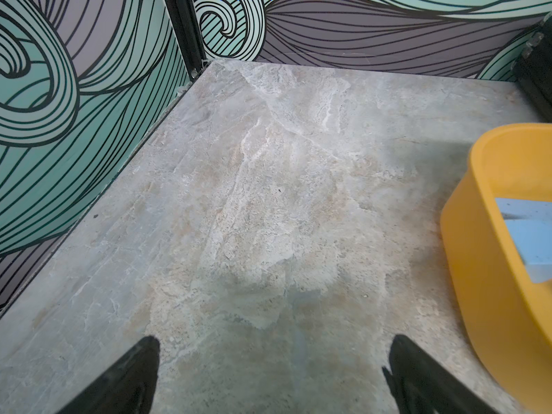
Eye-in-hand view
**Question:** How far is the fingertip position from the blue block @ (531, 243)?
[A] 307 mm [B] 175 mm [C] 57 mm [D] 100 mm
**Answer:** [B] 175 mm

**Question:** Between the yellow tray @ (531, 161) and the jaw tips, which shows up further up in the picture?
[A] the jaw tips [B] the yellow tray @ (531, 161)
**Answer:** [B] the yellow tray @ (531, 161)

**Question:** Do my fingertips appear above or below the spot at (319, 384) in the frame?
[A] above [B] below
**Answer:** [A] above

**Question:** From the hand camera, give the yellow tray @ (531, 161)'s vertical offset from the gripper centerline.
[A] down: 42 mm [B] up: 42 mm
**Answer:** [B] up: 42 mm

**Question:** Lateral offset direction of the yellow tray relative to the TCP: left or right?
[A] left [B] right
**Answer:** [B] right

